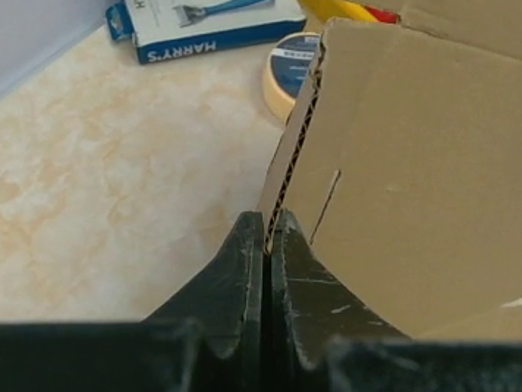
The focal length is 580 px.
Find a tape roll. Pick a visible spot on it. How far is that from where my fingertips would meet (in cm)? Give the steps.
Where the fingertips would meet: pixel (269, 226), depth ≈ 14.9 cm
Tape roll: pixel (289, 59), depth ≈ 60.0 cm
Forward = object depth - fingertip depth = 60.0 - 14.9 = 45.1 cm
Right of the fingertips ≈ 2.4 cm
Down from the fingertips ≈ -11.6 cm
Distance = sqrt(forward^2 + right^2 + down^2) = sqrt(45.1^2 + 2.4^2 + (-11.6)^2) = 46.6 cm
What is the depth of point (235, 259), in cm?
10.8
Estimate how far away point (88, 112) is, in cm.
57.8
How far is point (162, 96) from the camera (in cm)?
60.1
